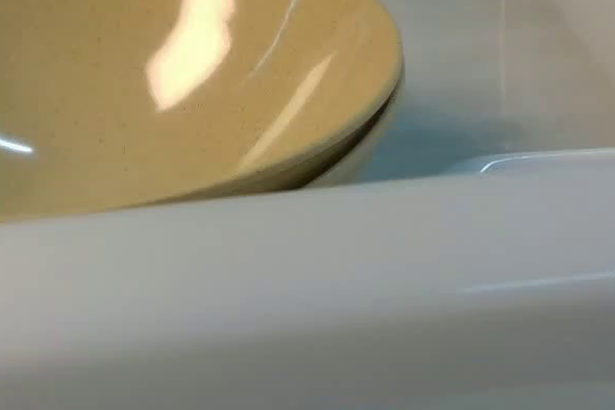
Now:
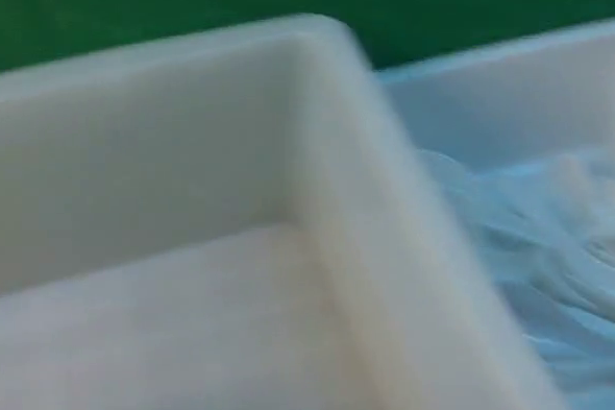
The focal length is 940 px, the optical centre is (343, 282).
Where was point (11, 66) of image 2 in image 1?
out of view
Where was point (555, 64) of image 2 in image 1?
out of view
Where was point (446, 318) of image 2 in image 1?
out of view
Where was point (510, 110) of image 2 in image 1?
out of view
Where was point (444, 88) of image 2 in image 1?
out of view
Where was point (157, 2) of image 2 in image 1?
out of view
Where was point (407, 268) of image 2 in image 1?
out of view
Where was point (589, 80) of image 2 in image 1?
out of view
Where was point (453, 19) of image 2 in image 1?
out of view
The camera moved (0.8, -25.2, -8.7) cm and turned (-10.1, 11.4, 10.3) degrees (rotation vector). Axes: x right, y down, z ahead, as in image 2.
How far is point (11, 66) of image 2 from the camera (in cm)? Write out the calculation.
In image 1: out of view, so can't triangulate
Estimated depth ≈ 57.4 cm
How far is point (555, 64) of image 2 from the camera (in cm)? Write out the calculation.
In image 1: out of view, so can't triangulate
Estimated depth ≈ 62.5 cm
